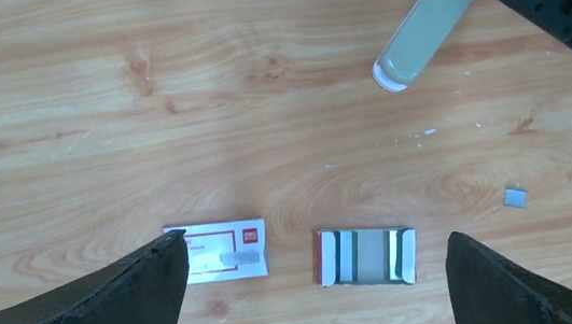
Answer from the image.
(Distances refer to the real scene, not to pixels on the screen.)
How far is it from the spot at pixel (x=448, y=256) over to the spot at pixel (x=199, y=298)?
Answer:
8.6 inches
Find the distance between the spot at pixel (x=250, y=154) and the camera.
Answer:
13.1 inches
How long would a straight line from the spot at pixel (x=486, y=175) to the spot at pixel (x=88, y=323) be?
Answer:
12.4 inches
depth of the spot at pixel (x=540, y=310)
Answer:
3.2 inches
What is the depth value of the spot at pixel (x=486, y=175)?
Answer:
13.3 inches
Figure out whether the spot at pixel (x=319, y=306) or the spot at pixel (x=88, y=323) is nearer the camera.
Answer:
The spot at pixel (x=88, y=323)
